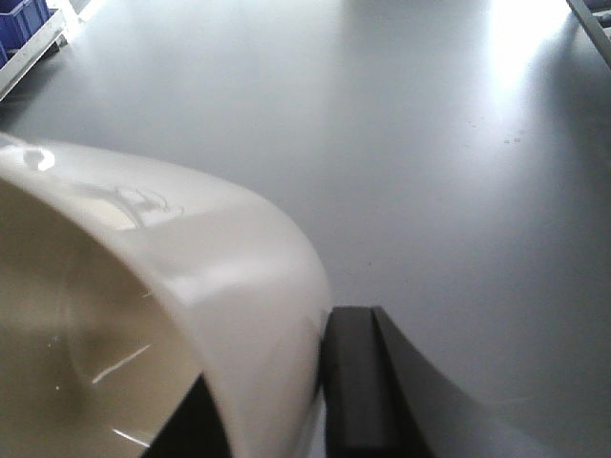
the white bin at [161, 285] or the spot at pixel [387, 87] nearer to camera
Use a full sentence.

Depth-wise, of the white bin at [161, 285] and the spot at pixel [387, 87], the nearer is the white bin at [161, 285].

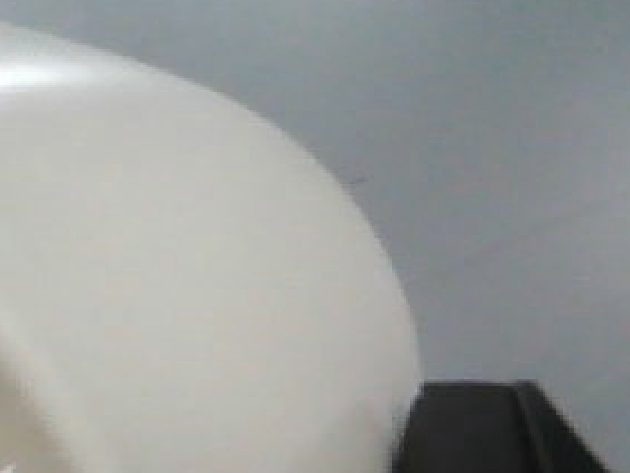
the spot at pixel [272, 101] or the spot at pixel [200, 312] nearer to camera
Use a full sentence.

Depth-wise, of the spot at pixel [272, 101] and the spot at pixel [200, 312], the nearer is the spot at pixel [200, 312].

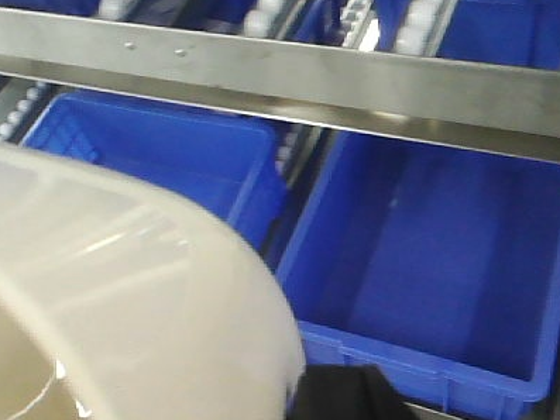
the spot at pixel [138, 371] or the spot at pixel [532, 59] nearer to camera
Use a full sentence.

Depth-wise, of the spot at pixel [138, 371] and the spot at pixel [532, 59], the nearer is the spot at pixel [138, 371].

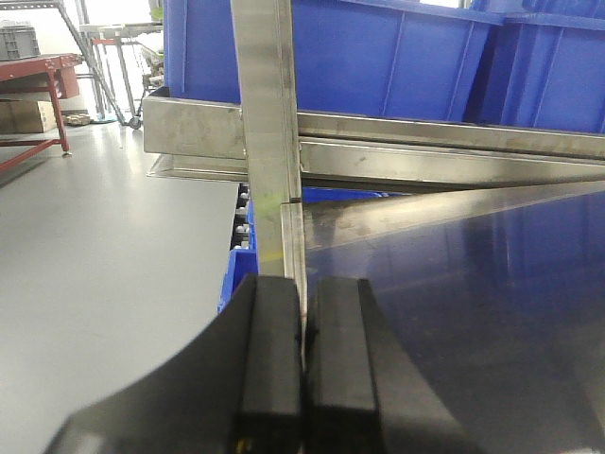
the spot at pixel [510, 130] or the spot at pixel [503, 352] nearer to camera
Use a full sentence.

Depth-wise, of the spot at pixel [510, 130] and the spot at pixel [503, 352], the nearer is the spot at pixel [503, 352].

